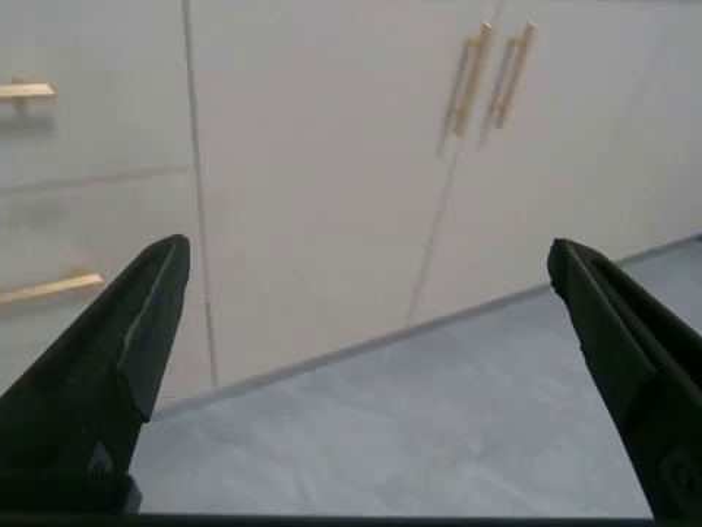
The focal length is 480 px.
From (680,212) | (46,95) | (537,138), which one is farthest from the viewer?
(680,212)

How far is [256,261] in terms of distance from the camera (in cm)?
77.6

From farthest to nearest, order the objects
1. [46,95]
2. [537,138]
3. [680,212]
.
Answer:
[680,212]
[537,138]
[46,95]

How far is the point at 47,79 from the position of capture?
18.49 inches

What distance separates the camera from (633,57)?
3.049ft

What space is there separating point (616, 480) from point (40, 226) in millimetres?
1130

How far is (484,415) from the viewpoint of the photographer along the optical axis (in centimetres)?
102.0

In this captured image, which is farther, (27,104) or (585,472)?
(585,472)

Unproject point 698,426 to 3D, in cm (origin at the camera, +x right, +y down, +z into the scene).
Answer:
(5.3, 2.5, 7.5)

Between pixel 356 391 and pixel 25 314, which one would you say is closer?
pixel 25 314

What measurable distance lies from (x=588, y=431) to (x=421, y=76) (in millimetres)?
837

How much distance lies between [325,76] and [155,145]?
235mm

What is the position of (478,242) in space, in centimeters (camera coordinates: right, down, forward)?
(28.3, -4.8, 107.4)

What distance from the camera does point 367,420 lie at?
0.95 meters

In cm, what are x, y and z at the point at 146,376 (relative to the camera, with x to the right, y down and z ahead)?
(-4.0, 2.2, 9.3)

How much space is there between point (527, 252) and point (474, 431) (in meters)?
0.48

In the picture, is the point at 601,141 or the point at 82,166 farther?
the point at 601,141

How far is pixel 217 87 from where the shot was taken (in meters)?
0.57

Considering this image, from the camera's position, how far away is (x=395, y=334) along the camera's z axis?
112.0 cm

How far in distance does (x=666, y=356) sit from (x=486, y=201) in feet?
3.07

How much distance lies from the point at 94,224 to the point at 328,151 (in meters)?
0.33

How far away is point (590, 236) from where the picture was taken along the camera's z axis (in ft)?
4.43

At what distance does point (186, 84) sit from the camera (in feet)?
1.79
